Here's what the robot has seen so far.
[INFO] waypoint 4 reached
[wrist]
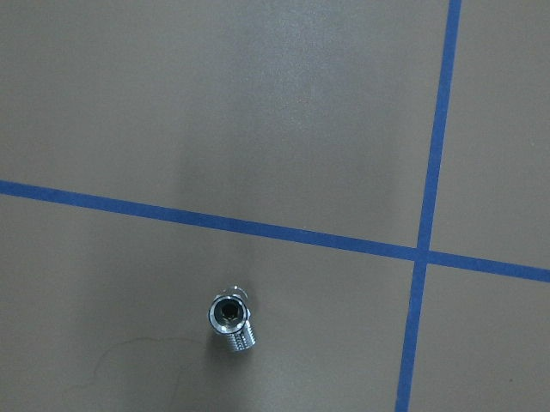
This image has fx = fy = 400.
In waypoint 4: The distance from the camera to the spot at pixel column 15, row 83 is thirty-one centimetres.
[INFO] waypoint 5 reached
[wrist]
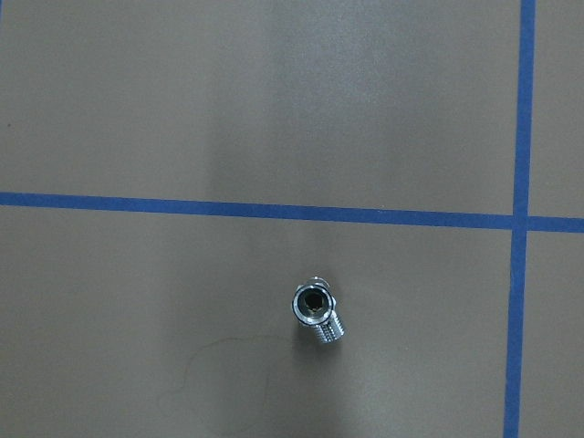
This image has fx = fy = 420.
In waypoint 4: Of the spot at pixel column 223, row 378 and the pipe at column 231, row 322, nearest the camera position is the pipe at column 231, row 322.
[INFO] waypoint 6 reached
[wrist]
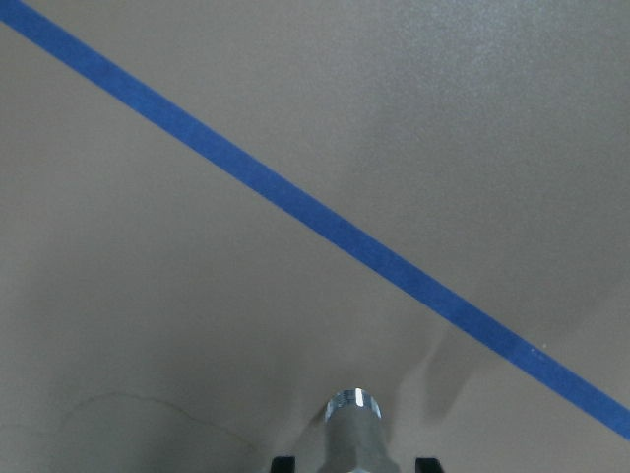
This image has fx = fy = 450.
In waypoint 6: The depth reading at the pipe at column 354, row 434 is fifteen centimetres.
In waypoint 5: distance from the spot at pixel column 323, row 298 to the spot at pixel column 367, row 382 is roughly nine centimetres
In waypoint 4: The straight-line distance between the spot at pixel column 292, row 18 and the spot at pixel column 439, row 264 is twenty-three centimetres.
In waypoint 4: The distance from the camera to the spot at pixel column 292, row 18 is thirty-two centimetres.
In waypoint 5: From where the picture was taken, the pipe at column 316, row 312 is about twenty-five centimetres away.
